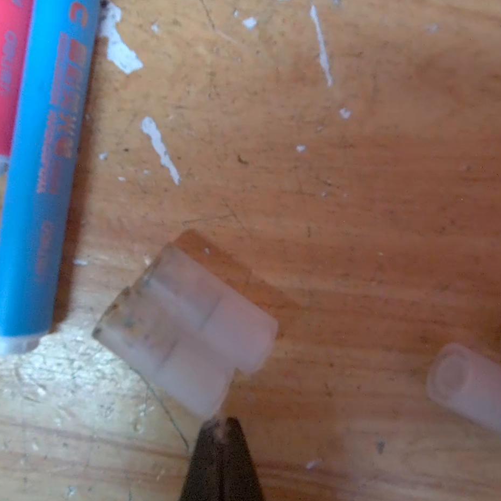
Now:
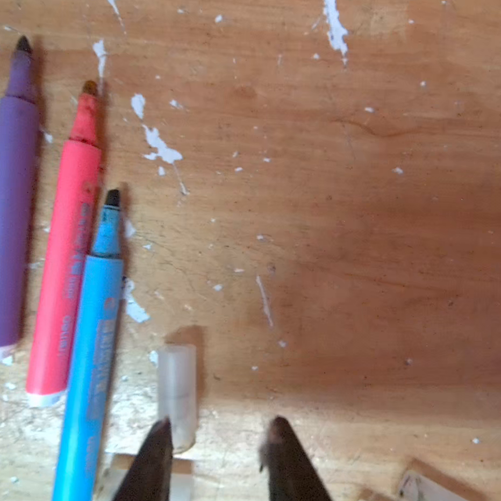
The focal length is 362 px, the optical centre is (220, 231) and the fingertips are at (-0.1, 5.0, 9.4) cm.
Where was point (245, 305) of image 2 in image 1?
[291, 52]
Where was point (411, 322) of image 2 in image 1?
out of view
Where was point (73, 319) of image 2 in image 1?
[22, 36]
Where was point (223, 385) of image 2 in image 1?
[252, 173]
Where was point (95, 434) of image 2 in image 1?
[57, 224]
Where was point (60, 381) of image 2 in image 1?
[2, 133]
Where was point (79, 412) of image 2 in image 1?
[30, 181]
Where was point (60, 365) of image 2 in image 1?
[1, 109]
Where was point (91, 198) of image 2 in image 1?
out of view
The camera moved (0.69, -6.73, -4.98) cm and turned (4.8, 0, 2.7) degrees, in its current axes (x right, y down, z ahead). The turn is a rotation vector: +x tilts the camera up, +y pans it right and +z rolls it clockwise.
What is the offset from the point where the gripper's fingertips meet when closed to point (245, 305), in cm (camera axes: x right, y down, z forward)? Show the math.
In image 1: (291, 52)
Lens distortion: small
Without the rotation = (291, 52) rotated by (-4.8, 0, -2.7) degrees = (281, 85)
Shift in y = 85 - 305 = -220 px
Pixels from centre = 85 - 231 = -146 px
Depth = (focal length * move down - pixels from centre * move ahead) / shift = (362 * (-6.73) - (-146) * (-4.98)) / (-220) = (-2436.26 - 727.08) / (-220) = -3163.34 / (-220) = 14.4 cm
Right of the camera = (x - centre x) * depth / focal length = (245 - 220) * 14.4 / 362 = 1.0 cm
Down from the camera = (y - centre y) * depth / focal length = (305 - 231) * 14.4 / 362 = 2.9 cm
Offset = (right, down, depth) - fingertips = (1.0, 2.9, 14.4) - (-0.1, 5.0, 9.4) = (1.1, -2.1, 5.0) cm
Between the fingers? no
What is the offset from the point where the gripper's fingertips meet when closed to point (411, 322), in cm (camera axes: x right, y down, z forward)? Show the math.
In image 1: out of view, so can't triangulate
Depth ≈ 15.0 cm
Right of the camera ≈ 7.9 cm
Down from the camera ≈ 3.5 cm
Offset = (right, down, depth) - fingertips = (7.9, 3.5, 15.0) - (-0.1, 5.0, 9.4) = (8.0, -1.5, 5.6) cm
Between the fingers? no
